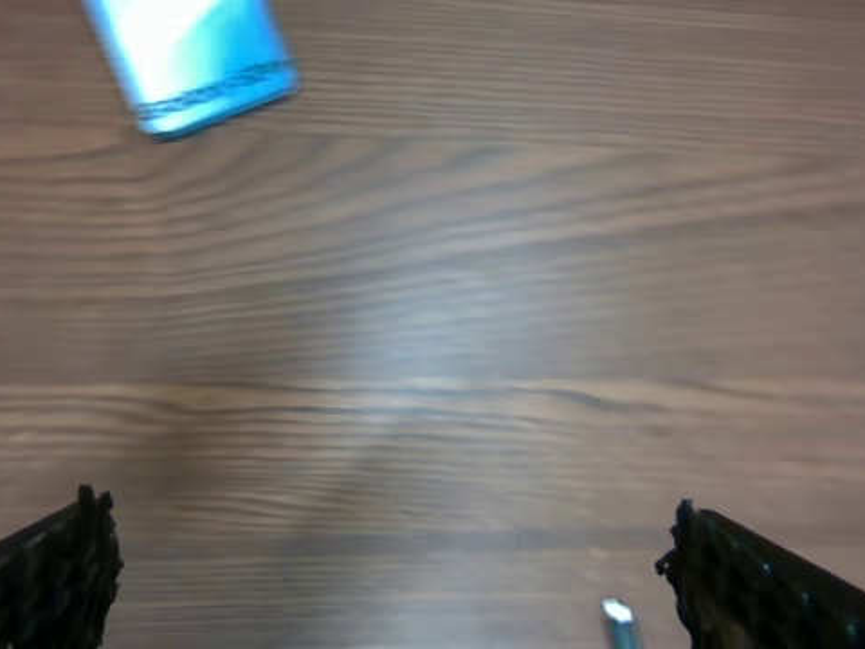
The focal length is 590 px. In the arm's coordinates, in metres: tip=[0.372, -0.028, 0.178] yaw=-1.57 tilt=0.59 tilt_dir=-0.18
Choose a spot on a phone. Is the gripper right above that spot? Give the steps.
Phone: at (195, 51)
Spot straight below the gripper: (351, 442)
Error right in the picture ≈ -0.077 m
Error up in the picture ≈ 0.182 m
Picture right, in the arm's axes = (cos(yaw), sin(yaw)) = (cos(-1.57), sin(-1.57)) = (0.001, -1.000)
Picture up, in the arm's axes = (-sin(yaw), cos(yaw)) = (1.000, 0.001)
Move = error right · picture right + error up · picture up = -0.077 · (0.001, -1.000) + 0.182 · (1.000, 0.001) = (0.182, 0.077) m
New position = tip + move = (0.372, -0.028) + (0.182, 0.077) = (0.554, 0.049) m
Distance to move = √(0.182² + 0.077²) = 0.198 m
Lined up (within 0.02 m)? 0.198 ≥ 0.02, so no
